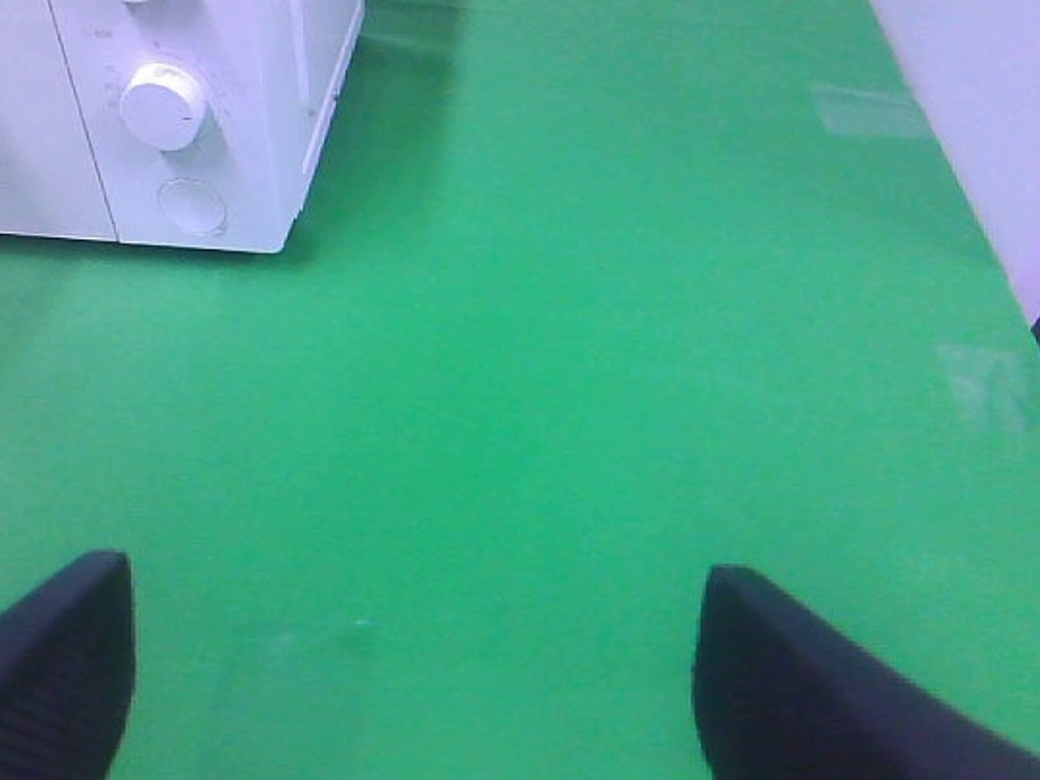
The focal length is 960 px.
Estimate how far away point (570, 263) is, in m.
0.54
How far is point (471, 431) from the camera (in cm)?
45.6
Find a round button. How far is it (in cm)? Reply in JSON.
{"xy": [164, 105], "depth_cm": 44.1}
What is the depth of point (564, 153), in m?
0.61
